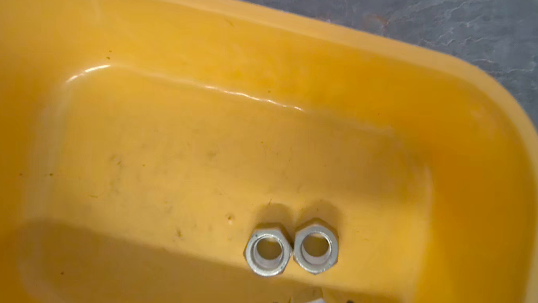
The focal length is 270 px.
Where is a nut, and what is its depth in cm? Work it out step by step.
Position in the image: (267, 265)
Opposite edges: (257, 274), (280, 226)
Size in pixels = √((280 − 257)² + (274 − 226)²) = 53 px
True size ≈ 2.7 cm
Distance from the camera = focal length × true size ÷ size in pixels = 270 × 2.7 ÷ 53 = 13.8 cm
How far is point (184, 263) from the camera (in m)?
0.148
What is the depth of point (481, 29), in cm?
15.3
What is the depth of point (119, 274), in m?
0.149
